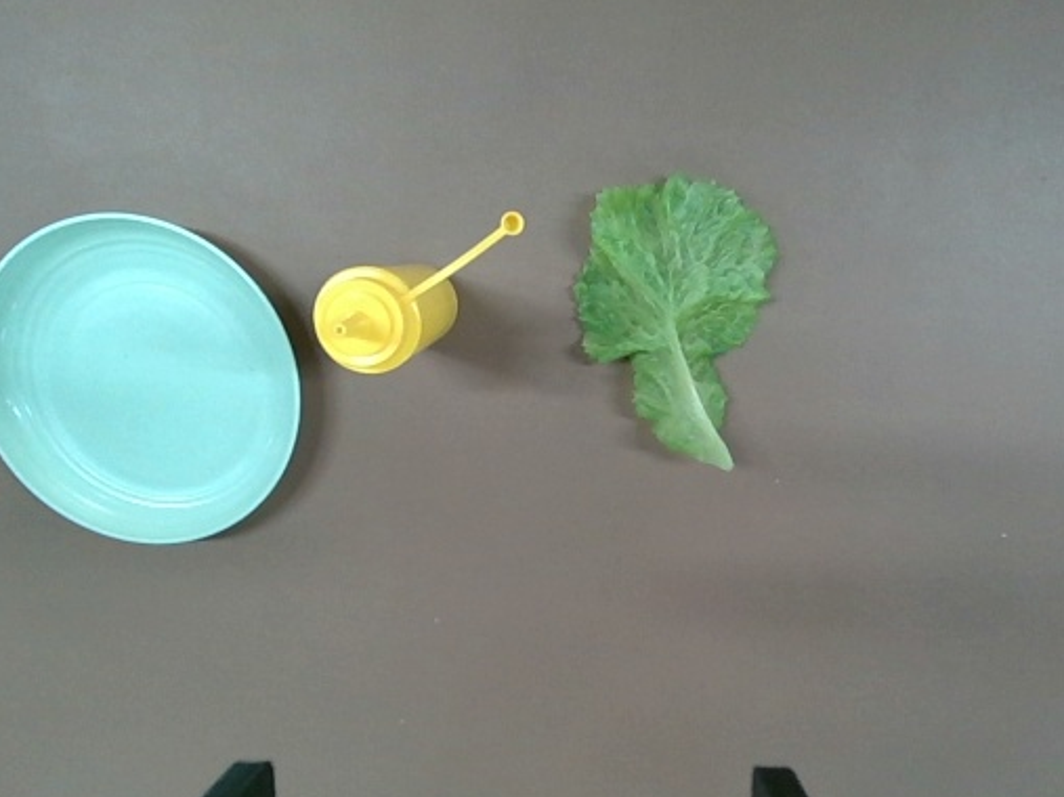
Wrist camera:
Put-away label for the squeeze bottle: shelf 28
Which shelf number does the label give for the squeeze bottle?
Shelf 28
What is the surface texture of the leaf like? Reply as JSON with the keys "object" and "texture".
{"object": "leaf", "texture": "wrinkled and veined, with ruffled edges"}
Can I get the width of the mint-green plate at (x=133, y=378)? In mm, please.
202
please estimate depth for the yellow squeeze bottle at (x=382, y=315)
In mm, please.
347
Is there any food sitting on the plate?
No, it's empty
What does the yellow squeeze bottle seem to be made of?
Plastic
